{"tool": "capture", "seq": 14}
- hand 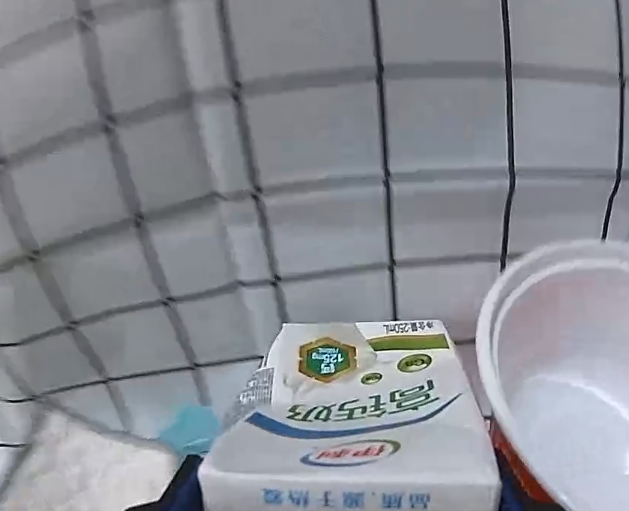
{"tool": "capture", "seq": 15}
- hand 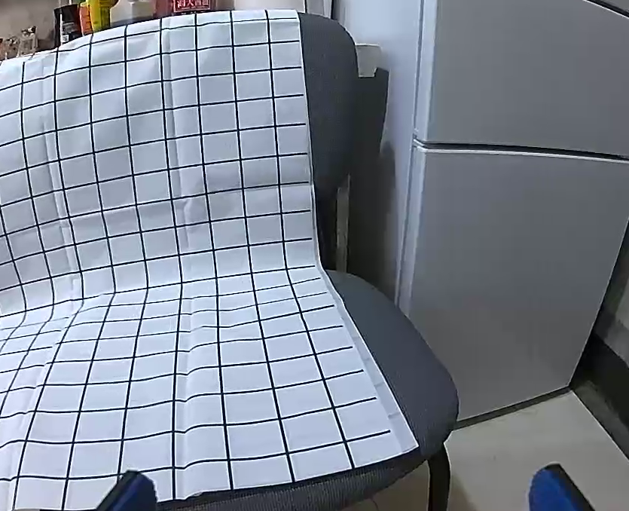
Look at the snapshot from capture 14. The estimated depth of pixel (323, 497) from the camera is 8.4 centimeters.
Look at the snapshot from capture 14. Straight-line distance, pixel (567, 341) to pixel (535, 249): 5.1 centimeters.
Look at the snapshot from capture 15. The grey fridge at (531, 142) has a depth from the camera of 64.2 centimeters.
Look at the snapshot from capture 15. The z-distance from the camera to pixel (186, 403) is 38.8 centimeters.
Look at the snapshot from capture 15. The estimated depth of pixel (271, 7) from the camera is 75.4 centimeters.
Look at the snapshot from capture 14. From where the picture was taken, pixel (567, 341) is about 18.9 centimeters away.
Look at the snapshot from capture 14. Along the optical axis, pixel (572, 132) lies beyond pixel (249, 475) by 6.3 centimeters.
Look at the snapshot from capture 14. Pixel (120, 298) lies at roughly 18.1 centimeters from the camera.
